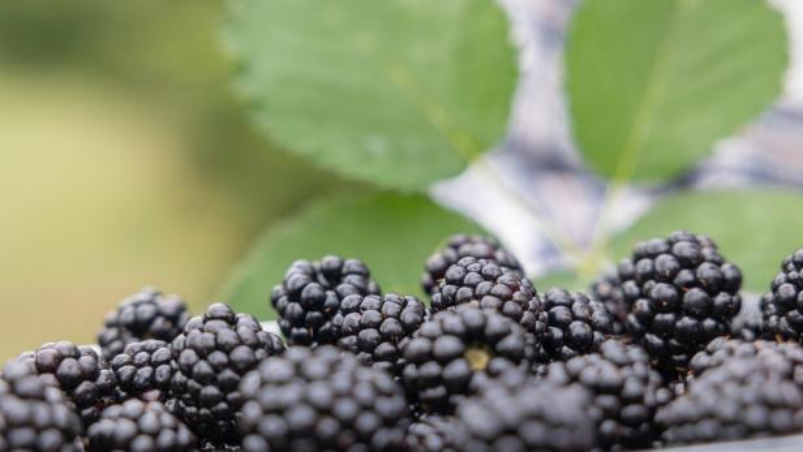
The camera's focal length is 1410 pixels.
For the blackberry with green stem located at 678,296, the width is 2.2 cm.
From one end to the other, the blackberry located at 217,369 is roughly 2.1 cm.
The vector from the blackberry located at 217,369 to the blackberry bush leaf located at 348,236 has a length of 10.9 cm.
